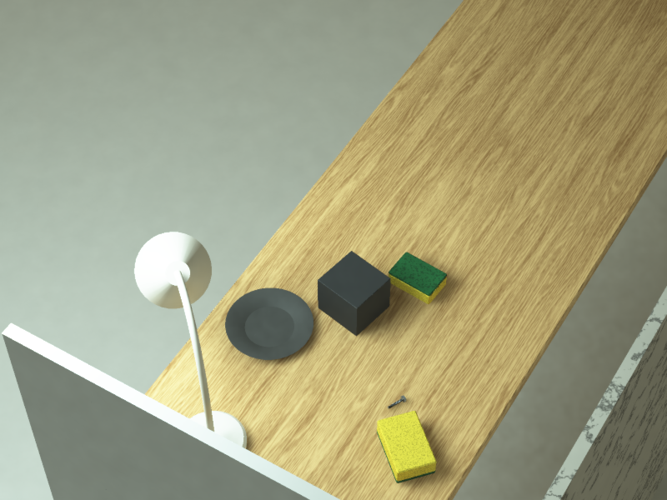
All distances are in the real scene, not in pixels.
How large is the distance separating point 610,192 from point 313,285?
0.605 metres

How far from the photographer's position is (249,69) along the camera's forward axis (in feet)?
13.891

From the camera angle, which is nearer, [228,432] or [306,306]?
[228,432]

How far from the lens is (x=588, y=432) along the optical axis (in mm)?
1987

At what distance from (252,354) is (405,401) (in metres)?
0.280

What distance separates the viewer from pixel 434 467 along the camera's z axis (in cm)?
241.9

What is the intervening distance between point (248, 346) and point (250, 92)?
171.4 cm

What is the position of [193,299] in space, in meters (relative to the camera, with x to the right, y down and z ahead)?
(-0.234, 0.083, 2.460)

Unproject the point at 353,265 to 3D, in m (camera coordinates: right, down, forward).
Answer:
(0.034, 0.027, 2.598)

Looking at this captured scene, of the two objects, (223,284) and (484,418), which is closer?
(484,418)

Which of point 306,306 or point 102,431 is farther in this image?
point 306,306

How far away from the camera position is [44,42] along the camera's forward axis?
14.128 ft

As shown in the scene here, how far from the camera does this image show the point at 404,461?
2408 mm

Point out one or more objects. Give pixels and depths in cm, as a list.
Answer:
- plate [269, 323]: 261.9 cm

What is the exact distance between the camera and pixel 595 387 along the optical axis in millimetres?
3559

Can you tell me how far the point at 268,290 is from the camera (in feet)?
8.702

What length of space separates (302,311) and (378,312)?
0.136 metres

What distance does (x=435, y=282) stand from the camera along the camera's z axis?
8.660 feet
